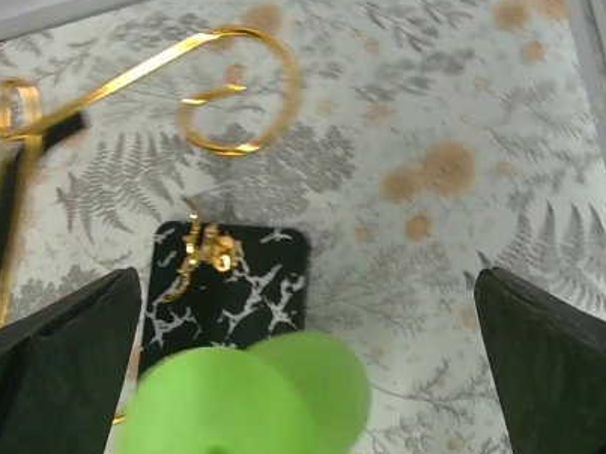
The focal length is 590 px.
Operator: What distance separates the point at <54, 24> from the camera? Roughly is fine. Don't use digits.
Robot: Sixty-one centimetres.
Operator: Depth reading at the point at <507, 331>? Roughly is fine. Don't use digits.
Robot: Thirteen centimetres.
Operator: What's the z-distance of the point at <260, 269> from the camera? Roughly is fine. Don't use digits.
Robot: Forty-nine centimetres.
